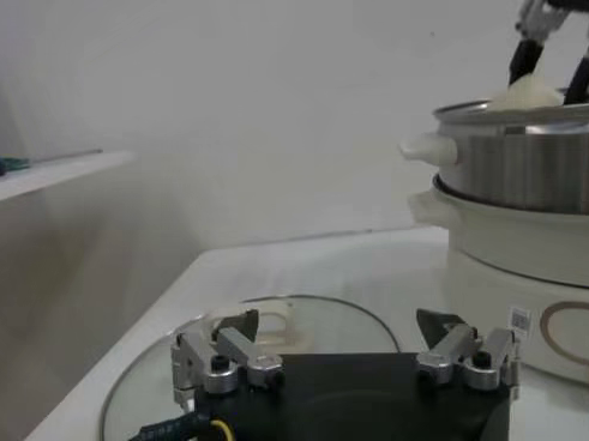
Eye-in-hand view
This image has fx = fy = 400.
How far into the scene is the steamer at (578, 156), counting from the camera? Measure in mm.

243 mm

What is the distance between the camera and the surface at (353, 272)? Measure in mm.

575 mm

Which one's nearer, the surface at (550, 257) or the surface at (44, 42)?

the surface at (550, 257)

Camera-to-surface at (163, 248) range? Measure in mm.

796 mm

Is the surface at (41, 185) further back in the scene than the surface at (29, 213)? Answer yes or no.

no

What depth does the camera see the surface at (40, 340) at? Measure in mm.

903 mm

